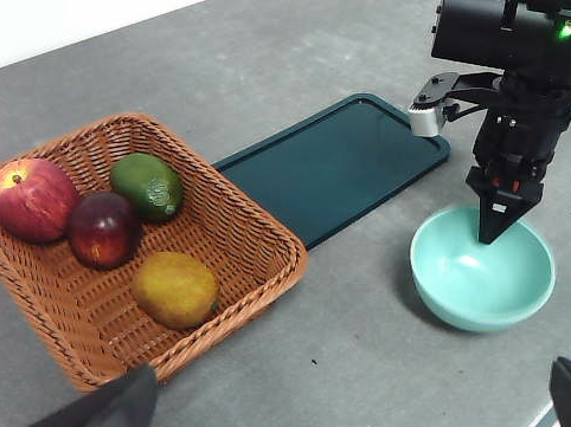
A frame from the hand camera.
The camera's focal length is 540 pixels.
[request] Would turning the camera to the right make the red apple drift toward the edge of the frame?
[reply] Yes
[request] If the photo were rotated 180 degrees, would the orange-brown fruit be to the left or right of the red apple?
[reply] Left
[request] Turning the image 90 degrees clockwise, in which half would the mint-green bowl at (483, 283) land, bottom or top?
[reply] Bottom
